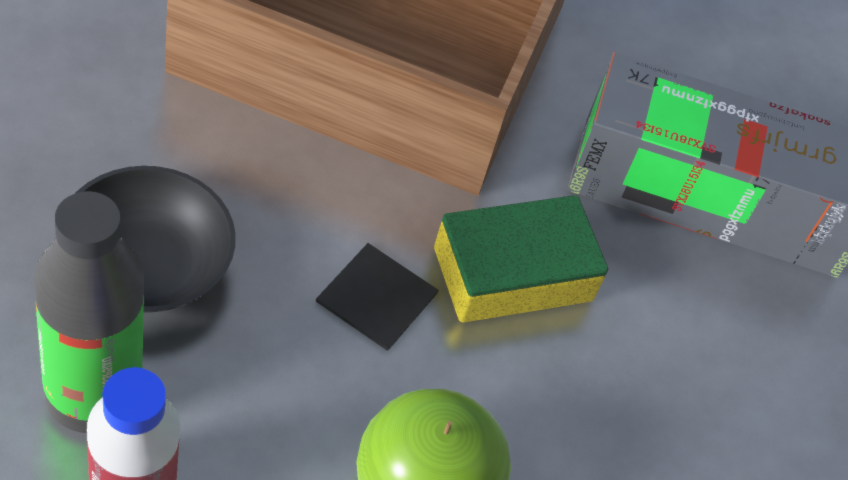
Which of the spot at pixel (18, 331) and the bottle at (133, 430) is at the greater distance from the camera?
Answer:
The spot at pixel (18, 331) is further away.
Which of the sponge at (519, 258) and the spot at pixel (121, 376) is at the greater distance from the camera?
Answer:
The sponge at (519, 258) is further away.
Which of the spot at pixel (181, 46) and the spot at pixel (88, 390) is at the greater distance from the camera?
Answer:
The spot at pixel (181, 46) is further away.
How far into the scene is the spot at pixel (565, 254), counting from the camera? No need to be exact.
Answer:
Close to 0.90 m.
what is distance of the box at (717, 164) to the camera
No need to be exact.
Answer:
Close to 0.92 m.
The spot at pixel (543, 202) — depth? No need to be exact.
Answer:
Maybe 0.92 m.
